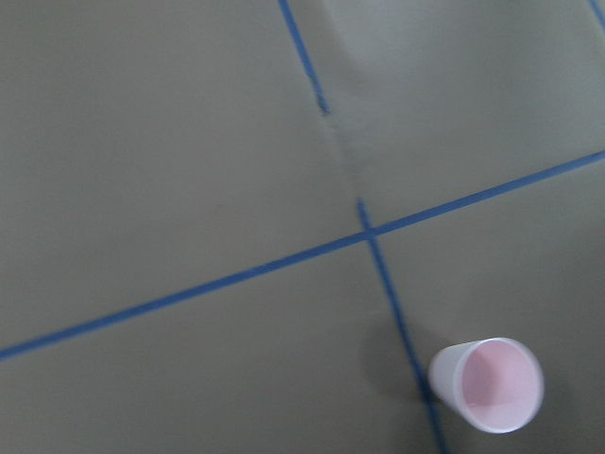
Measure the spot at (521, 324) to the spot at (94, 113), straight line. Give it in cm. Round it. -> 51 centimetres
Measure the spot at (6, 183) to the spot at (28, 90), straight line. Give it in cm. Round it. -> 11 centimetres
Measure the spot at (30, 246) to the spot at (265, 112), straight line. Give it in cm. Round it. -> 28 centimetres
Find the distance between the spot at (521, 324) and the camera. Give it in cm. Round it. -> 47 centimetres
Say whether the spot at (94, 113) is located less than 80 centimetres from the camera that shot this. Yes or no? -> yes
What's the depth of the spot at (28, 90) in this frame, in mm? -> 466 millimetres
